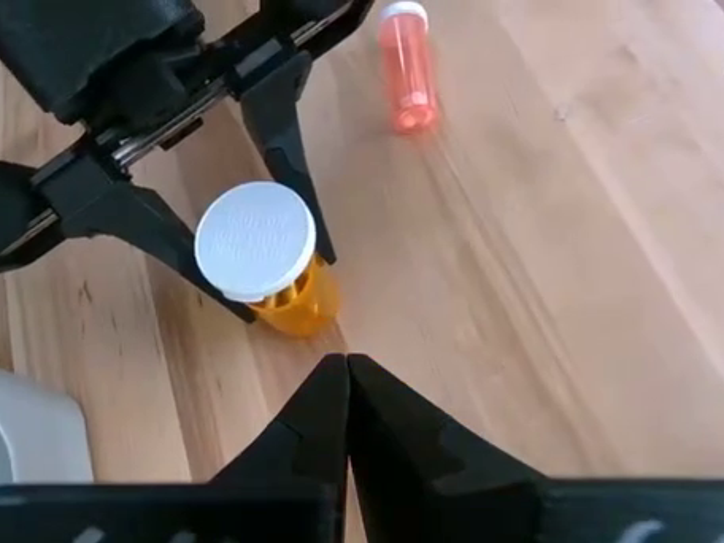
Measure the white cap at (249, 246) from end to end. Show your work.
Actual span ≈ 4.4 cm
Endpoints: (212, 284), (299, 197)
Span in pixels = √((299 − 212)² + (284 − 197)²) = 123 px
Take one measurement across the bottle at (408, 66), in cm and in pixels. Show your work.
Actual span ≈ 2.3 cm
Endpoints: (385, 69), (430, 64)
Span in pixels = √((430 − 385)² + (69 − 64)²) = 45 px
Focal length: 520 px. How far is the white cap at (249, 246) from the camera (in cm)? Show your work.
Distance = focal length × actual span ÷ span in pixels = 520 × 4.4 ÷ 123 = 18.6 cm
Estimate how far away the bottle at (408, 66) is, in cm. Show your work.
Distance = focal length × actual span ÷ span in pixels = 520 × 2.3 ÷ 45 = 26.6 cm
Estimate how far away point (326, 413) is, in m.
0.08
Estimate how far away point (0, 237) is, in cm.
17.2
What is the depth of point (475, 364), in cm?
22.1
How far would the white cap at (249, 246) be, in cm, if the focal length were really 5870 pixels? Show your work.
Distance = focal length × actual span ÷ span in pixels = 5870 × 4.4 ÷ 123 = 210.0 cm
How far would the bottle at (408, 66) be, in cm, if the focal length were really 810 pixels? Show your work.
Distance = focal length × actual span ÷ span in pixels = 810 × 2.3 ÷ 45 = 41.4 cm
